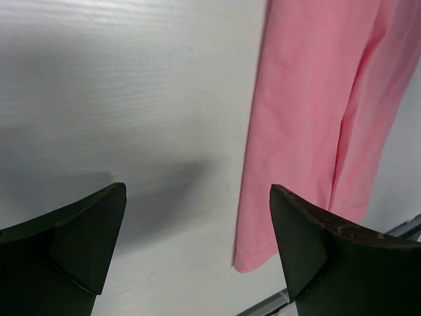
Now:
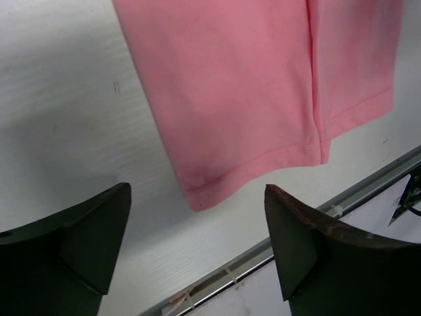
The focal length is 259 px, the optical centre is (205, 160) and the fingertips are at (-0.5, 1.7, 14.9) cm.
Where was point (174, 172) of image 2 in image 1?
[235, 239]
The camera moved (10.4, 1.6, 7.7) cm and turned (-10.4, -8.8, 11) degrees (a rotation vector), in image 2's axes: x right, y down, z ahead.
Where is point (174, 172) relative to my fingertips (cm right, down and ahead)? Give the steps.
Same point in image 1: (235, 239)
Lens distortion: small
With the camera's turn undone = (235, 239) rotated by (10.4, 8.8, -11) degrees = (285, 181)
Shift in x = 285 - 174 = 111 px
Pixels from centre = 285 - 205 = 80 px
Depth = (focal length * move right - pixels from centre * move ahead) / shift = (259 * 10.4 - 80 * 7.7) / 111 = (2693.6 - 616) / 111 = 2077.6 / 111 = 18.7 cm
Right of the camera = (x - centre x) * depth / focal length = (174 - 205) * 18.7 / 259 = -2.2 cm
Down from the camera = (y - centre y) * depth / focal length = (172 - 160) * 18.7 / 259 = 0.9 cm
From the fingertips = (right, down, depth) - fingertips = (-2.2, 0.9, 18.7) - (-0.5, 1.7, 14.9) = (-1.7, -0.8, 3.8) cm
Between the fingers? no
